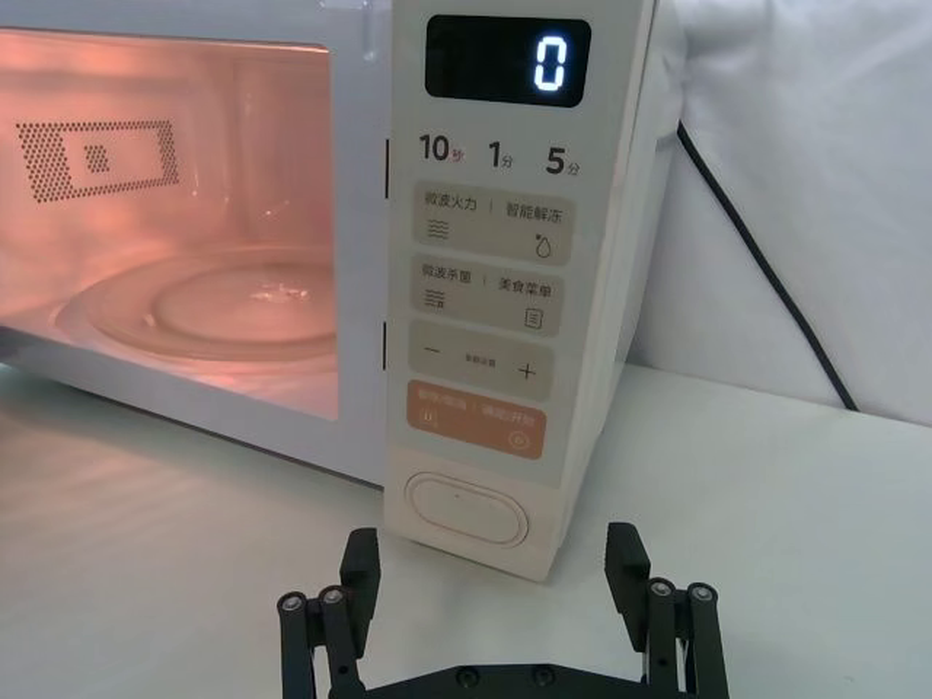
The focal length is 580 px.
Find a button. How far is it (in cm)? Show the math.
Location: (466, 511)
Edge pixels: (407, 489), (528, 531)
Size in the image = sqrt((528 - 407)**2 + (531 - 489)**2) = 128 px
Physical size ~ 5.7 cm
Depth = focal length * physical size / size in the image = 580 * 5.7 / 128 = 25.8 cm
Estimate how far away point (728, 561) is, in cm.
29.5
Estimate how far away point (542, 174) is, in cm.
18.6
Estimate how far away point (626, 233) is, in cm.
22.5
